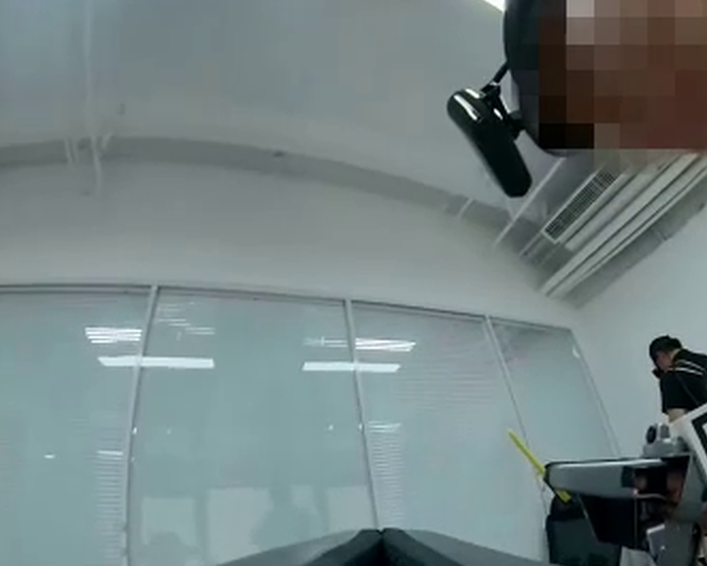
closer to camera: the spot at pixel [620, 469] or the spot at pixel [514, 307]?

The spot at pixel [620, 469] is nearer.

closer to camera: the spot at pixel [294, 271] or the spot at pixel [414, 160]?

The spot at pixel [294, 271] is in front.

The spot at pixel [405, 360] nearer to the lens than the spot at pixel [294, 198]? (yes/no)

yes

If I'm looking through this camera, how far away is the spot at pixel [571, 392]? Roughly is fine.

2.1 m or so.

If I drew a straight line from the spot at pixel [294, 271] to the spot at pixel [294, 198], how long would it be? Roughly is fine.

I get 0.8 m.

how far away is the spot at pixel [620, 469] from the spot at pixel [514, 307]
Roughly is fine.

Roughly 2.6 m.

